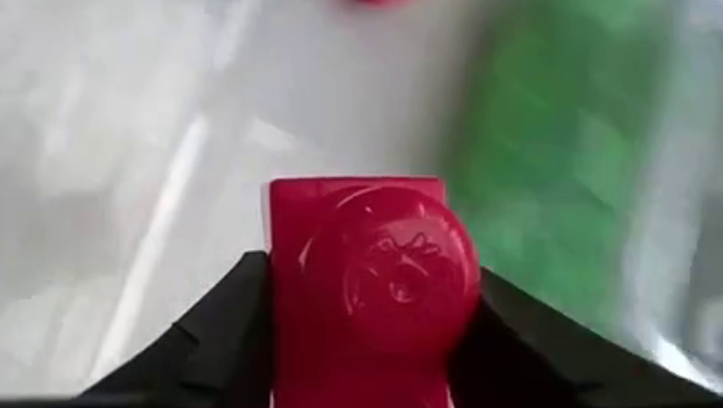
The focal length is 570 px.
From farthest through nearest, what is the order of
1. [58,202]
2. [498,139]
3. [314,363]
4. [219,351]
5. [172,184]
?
[498,139] > [172,184] > [58,202] > [314,363] > [219,351]

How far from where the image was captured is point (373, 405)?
8.8cm

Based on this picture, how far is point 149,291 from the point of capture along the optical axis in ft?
0.833

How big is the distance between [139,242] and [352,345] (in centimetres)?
19.6

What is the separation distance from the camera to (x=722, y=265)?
499 millimetres

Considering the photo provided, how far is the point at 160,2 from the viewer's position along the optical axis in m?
0.256

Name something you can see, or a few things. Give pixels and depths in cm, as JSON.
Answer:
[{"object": "red block", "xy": [375, 333], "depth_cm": 8.1}]

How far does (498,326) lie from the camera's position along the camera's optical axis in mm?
80

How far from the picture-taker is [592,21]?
0.316 metres

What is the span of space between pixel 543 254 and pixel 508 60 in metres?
0.112

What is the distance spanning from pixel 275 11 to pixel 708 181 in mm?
393

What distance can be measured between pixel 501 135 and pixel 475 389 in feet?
0.826

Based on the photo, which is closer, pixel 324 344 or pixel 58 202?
pixel 324 344

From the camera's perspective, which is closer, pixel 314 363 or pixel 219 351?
pixel 219 351

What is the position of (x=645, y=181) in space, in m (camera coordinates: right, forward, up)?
(0.180, 0.383, 0.015)

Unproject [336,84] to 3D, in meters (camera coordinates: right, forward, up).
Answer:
(-0.014, 0.312, 0.066)

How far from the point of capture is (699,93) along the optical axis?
19.38 inches

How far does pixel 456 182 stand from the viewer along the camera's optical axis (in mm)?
331
